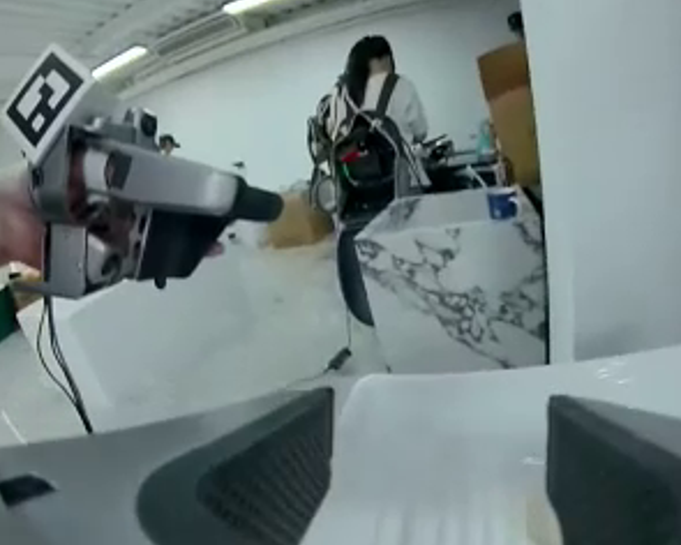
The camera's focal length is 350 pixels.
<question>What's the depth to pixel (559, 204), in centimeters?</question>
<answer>It's about 46.6 centimeters away.</answer>
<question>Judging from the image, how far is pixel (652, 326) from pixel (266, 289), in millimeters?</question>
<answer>About 2866 millimeters.</answer>
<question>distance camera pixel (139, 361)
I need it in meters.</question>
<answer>Close to 2.088 meters.</answer>
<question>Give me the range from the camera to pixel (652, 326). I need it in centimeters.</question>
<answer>Its depth is about 41.6 centimeters.</answer>
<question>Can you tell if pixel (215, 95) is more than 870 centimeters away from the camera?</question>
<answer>No.</answer>
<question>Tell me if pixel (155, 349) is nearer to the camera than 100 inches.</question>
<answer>Yes.</answer>
